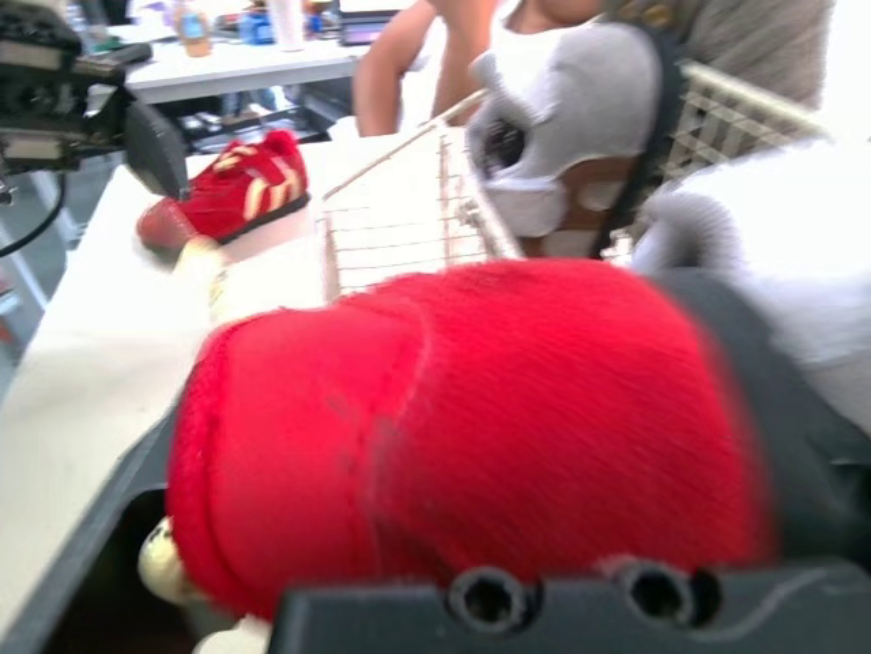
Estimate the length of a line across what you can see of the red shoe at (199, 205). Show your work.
Actual span ~ 15.9 cm
Opposite edges: (137, 234), (302, 159)
Apparent span = sqrt((302 - 137)**2 + (234 - 159)**2) = 181 px
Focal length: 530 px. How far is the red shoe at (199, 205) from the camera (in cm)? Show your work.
Depth = focal length * actual span / apparent span = 530 * 15.9 / 181 = 46.6 cm
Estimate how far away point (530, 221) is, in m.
0.190
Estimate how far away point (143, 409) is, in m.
0.313
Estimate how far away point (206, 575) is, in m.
0.054
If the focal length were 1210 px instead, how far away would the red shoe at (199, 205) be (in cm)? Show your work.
Depth = focal length * actual span / apparent span = 1210 * 15.9 / 181 = 106.3 cm
